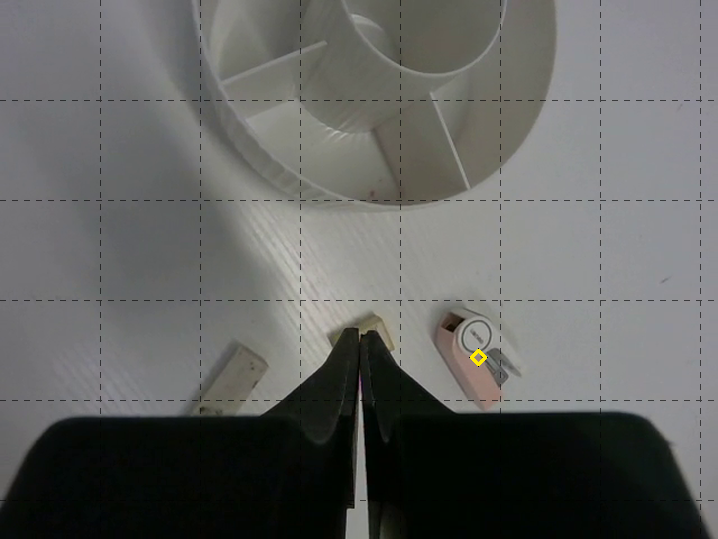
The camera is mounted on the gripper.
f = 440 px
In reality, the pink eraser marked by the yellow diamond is 39 millimeters wide.
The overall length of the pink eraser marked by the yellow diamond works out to 59 millimeters.
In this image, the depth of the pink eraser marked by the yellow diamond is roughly 275 millimeters.
